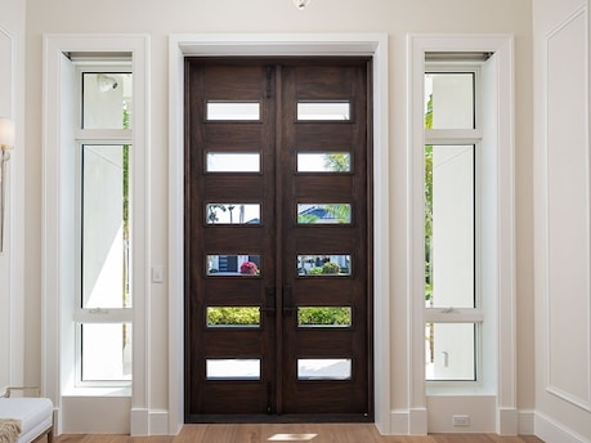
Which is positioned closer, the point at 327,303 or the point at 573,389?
the point at 573,389

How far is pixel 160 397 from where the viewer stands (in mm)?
3604

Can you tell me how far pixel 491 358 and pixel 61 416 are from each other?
3092mm

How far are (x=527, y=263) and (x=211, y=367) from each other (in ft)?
7.95

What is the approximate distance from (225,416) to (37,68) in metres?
2.88

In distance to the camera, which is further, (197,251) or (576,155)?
(197,251)

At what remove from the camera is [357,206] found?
12.9 ft

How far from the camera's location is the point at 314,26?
12.1 feet

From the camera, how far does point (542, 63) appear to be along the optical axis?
363cm

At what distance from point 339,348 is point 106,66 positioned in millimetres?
2757

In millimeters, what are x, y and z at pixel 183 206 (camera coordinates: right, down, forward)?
(-824, -109, 3770)

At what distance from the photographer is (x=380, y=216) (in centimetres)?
370

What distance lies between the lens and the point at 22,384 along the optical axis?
140 inches

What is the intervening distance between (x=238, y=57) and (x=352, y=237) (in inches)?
63.0

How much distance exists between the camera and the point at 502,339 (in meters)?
3.70

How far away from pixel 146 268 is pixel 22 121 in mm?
1354

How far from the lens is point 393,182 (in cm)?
371

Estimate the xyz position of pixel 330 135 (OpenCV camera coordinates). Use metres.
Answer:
(0.26, -0.65, 3.94)

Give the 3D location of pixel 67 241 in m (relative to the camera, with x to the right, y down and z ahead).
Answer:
(-1.65, 0.14, 3.68)

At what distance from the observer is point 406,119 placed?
3.71 m

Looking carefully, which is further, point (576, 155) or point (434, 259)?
point (434, 259)
